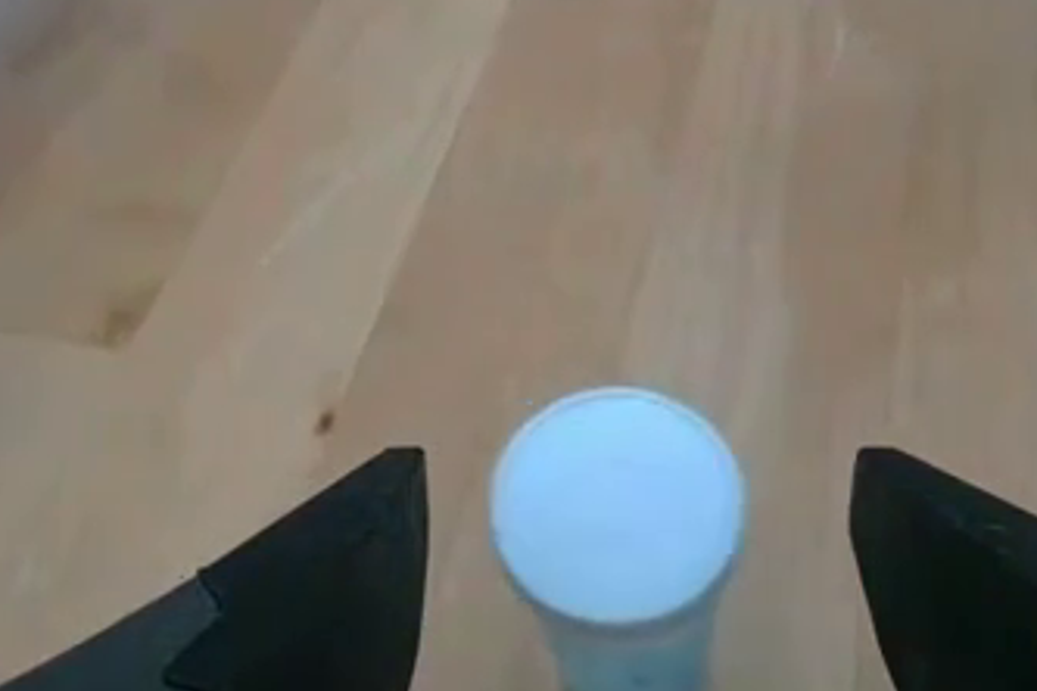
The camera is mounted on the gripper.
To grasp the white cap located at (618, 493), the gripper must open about 26 millimetres.
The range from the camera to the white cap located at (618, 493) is 103 millimetres.
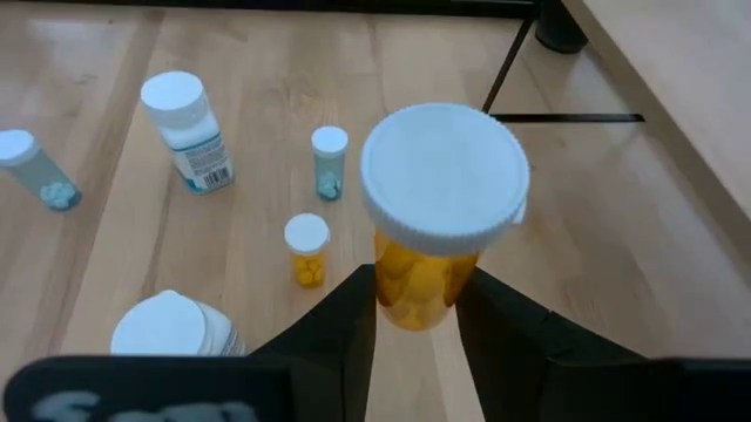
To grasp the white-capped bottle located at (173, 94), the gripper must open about 37 millimetres.
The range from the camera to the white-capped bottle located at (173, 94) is 248 millimetres.
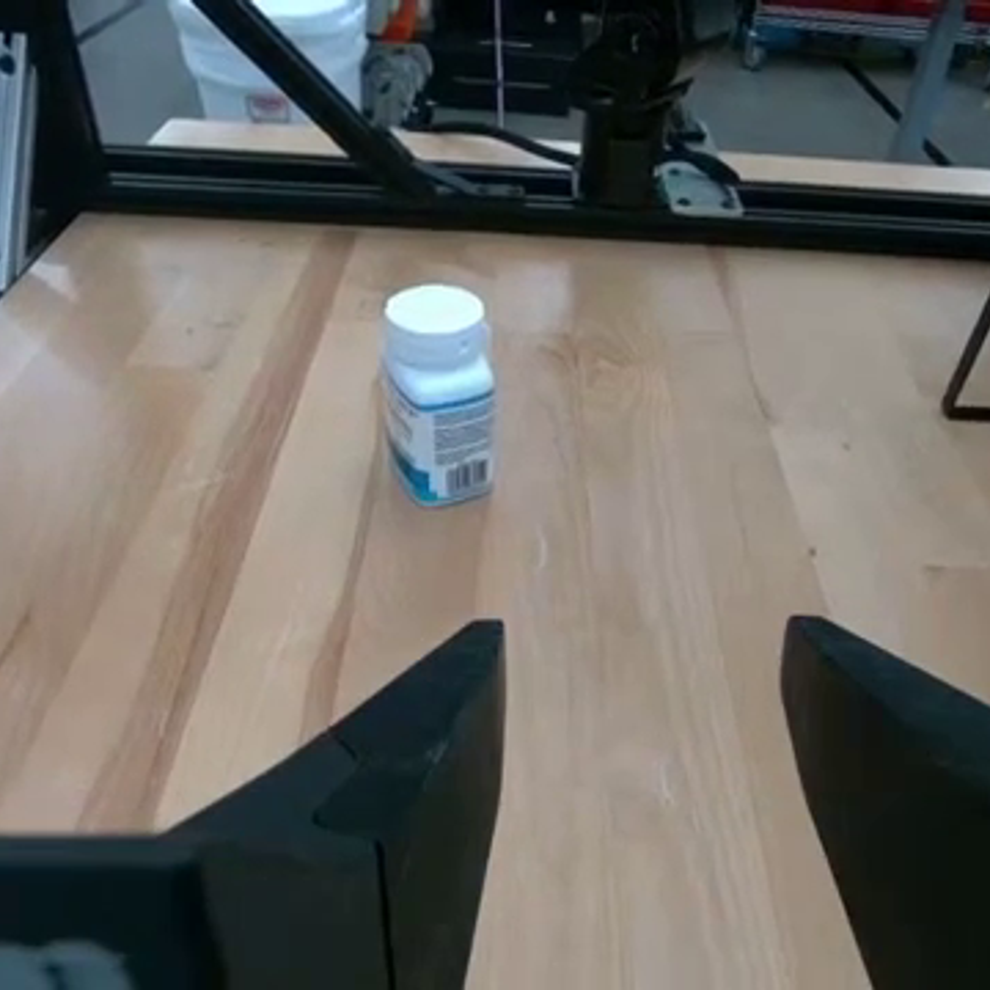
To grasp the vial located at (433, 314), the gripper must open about 45 millimetres.
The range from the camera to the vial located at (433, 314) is 353 millimetres.
